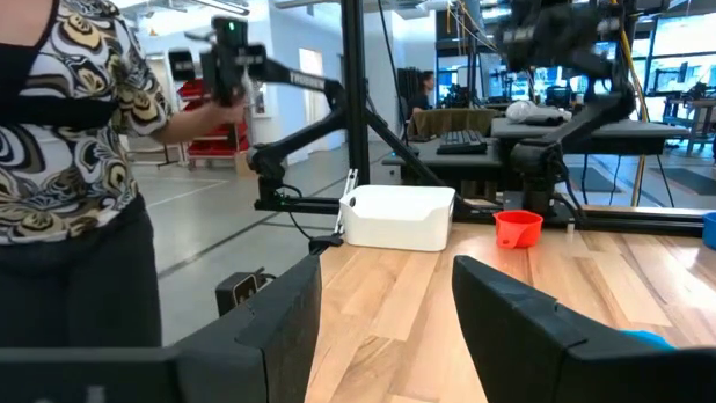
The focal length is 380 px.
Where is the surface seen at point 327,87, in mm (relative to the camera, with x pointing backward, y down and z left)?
(-792, -239, 65)

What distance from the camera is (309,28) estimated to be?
5.569 m

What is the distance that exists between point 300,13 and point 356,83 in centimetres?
542.5

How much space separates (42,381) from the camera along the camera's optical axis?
3.5 centimetres

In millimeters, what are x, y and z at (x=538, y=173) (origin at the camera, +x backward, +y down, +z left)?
(-698, -52, -334)

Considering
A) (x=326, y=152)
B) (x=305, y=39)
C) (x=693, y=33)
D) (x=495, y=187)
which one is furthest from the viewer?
(x=326, y=152)

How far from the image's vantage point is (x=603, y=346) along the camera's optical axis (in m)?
0.060

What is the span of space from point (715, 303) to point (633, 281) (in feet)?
0.265

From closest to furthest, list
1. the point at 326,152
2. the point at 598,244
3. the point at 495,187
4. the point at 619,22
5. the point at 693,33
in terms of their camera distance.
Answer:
1. the point at 619,22
2. the point at 598,244
3. the point at 495,187
4. the point at 693,33
5. the point at 326,152

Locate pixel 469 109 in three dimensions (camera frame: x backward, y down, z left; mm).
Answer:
(-1786, -436, -529)

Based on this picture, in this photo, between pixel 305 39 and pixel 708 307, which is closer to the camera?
pixel 708 307

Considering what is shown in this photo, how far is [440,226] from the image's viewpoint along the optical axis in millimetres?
619

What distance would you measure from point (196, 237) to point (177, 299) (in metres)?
1.063

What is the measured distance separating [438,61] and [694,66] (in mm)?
2786

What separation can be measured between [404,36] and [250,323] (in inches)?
203.29

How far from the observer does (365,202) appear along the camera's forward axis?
758 millimetres

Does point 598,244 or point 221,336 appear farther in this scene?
point 598,244

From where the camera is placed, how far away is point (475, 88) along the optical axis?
160.76 inches

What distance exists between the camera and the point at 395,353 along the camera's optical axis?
0.385 m

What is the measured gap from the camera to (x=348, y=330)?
0.429 metres

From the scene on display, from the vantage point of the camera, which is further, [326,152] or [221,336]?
[326,152]

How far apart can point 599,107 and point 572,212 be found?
0.750 feet

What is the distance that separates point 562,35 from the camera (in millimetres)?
522
